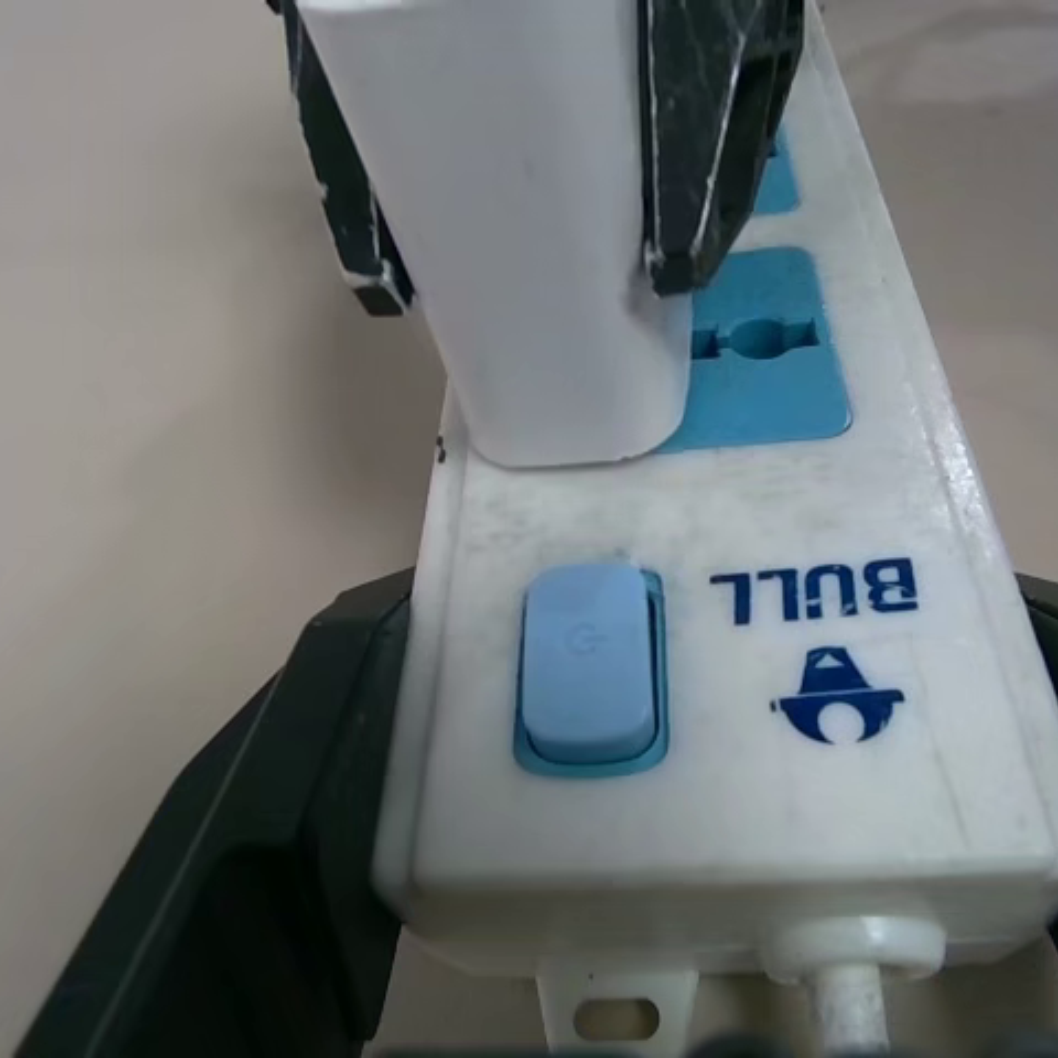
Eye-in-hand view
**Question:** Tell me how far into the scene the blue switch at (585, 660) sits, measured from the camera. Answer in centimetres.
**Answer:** 7.5 centimetres.

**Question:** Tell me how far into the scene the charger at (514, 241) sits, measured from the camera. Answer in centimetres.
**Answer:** 7.1 centimetres.

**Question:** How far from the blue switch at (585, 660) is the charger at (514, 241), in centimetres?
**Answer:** 3.5 centimetres.

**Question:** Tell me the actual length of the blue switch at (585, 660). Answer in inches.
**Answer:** 0.8 inches.

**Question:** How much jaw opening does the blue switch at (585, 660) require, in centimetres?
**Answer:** 1.3 centimetres.

